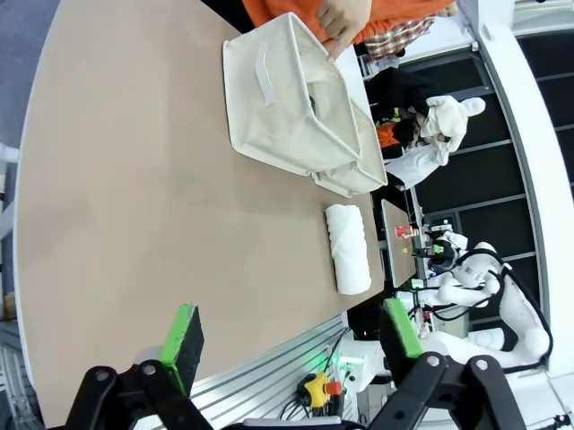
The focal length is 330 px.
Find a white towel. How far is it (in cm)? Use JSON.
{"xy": [347, 248], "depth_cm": 73.4}
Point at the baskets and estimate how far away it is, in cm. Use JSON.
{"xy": [279, 99], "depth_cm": 45.3}
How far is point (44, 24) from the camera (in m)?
0.981
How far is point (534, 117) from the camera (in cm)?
325.0
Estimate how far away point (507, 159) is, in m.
3.716
